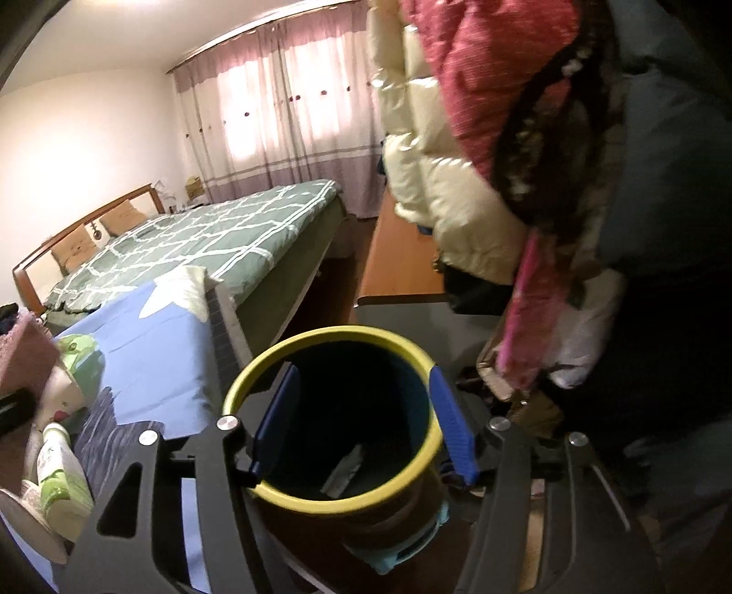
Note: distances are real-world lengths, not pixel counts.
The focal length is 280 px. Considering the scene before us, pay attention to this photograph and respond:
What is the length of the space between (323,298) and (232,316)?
51.97 inches

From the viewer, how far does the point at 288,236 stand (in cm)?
119.8

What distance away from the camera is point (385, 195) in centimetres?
144.7

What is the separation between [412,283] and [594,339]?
1.678 ft

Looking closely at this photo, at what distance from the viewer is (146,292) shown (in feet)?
1.28

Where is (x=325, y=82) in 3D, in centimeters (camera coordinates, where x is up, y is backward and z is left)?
(219.5, -219.7, 37.3)

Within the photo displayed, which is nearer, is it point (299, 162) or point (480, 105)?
point (480, 105)

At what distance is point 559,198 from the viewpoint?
15.5 cm

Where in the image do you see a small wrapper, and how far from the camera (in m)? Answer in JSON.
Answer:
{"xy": [343, 471], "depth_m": 0.401}

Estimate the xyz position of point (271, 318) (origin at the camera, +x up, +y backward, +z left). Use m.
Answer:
(-0.074, -1.057, 0.357)

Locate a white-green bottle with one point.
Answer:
(60, 475)

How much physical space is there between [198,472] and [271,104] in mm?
3276

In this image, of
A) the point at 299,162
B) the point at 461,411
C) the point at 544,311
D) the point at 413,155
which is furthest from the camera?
the point at 299,162

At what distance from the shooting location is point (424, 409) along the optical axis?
0.29 metres

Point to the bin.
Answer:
(293, 357)

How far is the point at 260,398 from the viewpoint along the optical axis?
0.296 ft

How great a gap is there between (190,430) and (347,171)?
2.84 meters

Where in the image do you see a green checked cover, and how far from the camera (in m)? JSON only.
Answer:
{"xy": [206, 238], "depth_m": 1.331}

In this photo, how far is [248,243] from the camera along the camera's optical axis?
3.505 feet

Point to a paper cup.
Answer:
[64,393]

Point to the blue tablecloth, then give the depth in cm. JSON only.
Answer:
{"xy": [156, 338], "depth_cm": 30.2}

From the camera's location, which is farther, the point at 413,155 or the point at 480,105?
the point at 413,155

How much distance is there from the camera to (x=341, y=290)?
1.95 meters
